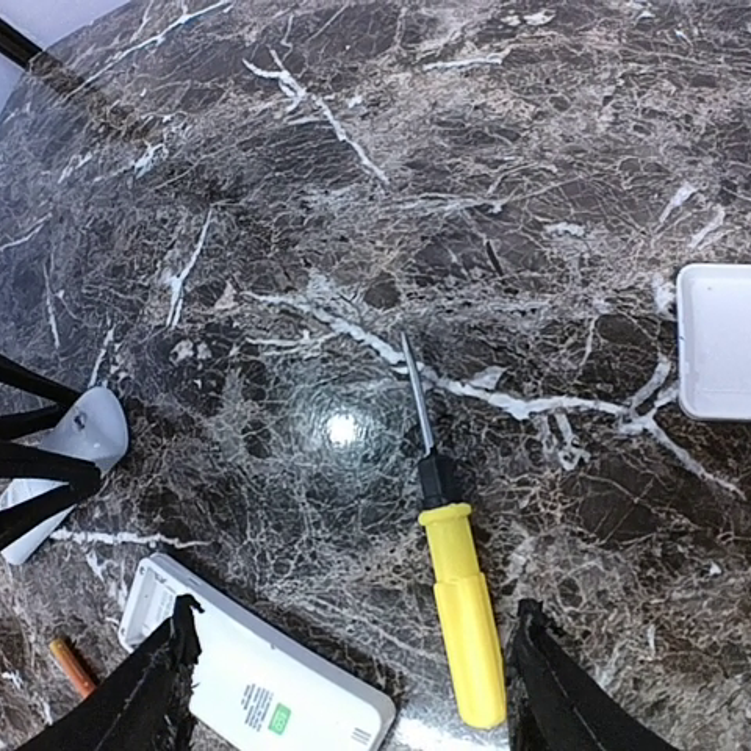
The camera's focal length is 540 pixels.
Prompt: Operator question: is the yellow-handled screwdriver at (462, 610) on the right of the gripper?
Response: yes

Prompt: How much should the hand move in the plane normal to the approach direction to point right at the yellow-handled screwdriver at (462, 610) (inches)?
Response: right 1.5 in; down 2.1 in

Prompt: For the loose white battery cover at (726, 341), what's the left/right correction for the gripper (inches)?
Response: right 5.2 in

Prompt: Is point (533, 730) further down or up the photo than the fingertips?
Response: down

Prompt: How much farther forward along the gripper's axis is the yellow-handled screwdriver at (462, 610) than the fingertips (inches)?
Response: roughly 2.0 in

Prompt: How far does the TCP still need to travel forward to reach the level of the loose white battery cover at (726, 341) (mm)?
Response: roughly 83 mm

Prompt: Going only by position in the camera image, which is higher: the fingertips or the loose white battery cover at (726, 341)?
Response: the loose white battery cover at (726, 341)

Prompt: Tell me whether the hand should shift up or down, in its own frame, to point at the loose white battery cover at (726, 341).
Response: up

